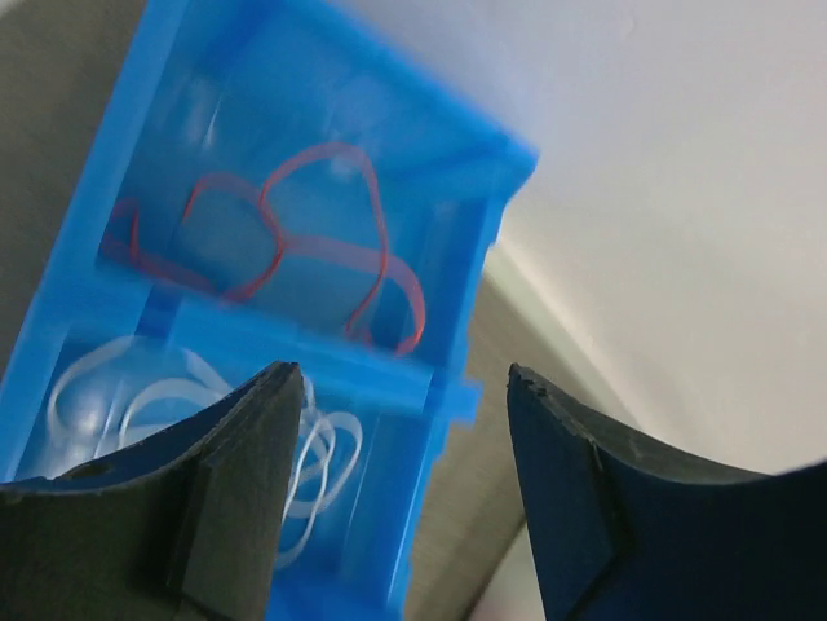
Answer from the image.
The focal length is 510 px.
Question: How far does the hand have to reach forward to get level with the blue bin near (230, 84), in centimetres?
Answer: around 19.7 centimetres

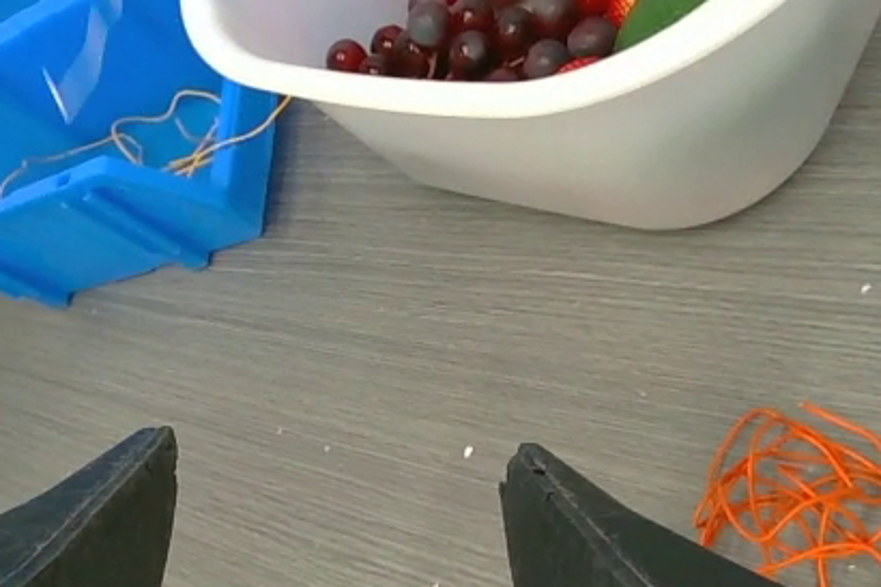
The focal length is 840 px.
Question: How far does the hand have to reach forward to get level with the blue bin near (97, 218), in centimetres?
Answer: around 27.8 centimetres

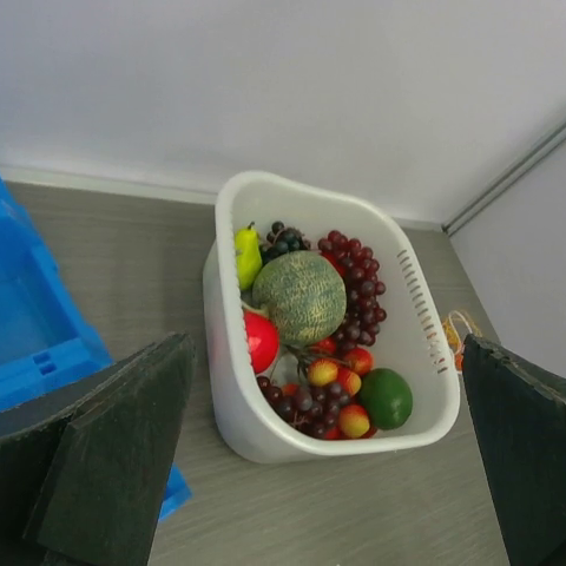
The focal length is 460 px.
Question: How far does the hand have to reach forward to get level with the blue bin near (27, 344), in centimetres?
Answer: around 16.7 centimetres

